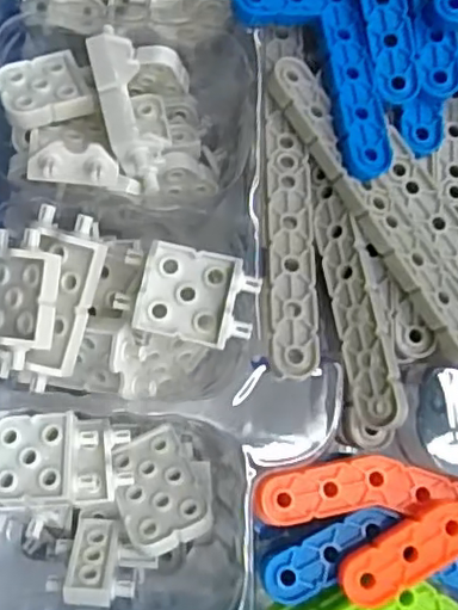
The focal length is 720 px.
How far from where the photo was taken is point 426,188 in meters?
0.212

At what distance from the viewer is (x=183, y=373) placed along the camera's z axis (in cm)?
22.7

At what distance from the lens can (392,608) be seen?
0.195 m

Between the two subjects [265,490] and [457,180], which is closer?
[265,490]

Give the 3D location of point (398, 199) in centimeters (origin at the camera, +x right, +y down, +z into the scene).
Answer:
(4.8, -3.1, 21.0)

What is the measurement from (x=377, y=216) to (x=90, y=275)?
82 mm

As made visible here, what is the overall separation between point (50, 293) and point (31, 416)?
1.75 inches

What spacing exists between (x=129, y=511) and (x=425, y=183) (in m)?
0.129

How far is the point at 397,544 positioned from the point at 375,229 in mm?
83

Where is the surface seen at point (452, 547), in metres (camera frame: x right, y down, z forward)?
(0.055, 0.060, 0.191)

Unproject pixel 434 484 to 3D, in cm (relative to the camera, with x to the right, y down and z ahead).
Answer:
(5.3, 4.7, 20.1)

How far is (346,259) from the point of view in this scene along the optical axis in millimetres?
208

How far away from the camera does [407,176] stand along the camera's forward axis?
21.1cm

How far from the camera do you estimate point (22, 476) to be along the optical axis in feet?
0.669

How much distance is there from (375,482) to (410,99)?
0.352ft

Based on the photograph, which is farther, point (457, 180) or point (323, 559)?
point (457, 180)

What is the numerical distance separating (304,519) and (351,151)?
10.0 centimetres

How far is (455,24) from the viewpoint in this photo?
0.683 feet

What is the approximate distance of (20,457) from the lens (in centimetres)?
20.6

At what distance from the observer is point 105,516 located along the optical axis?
219mm
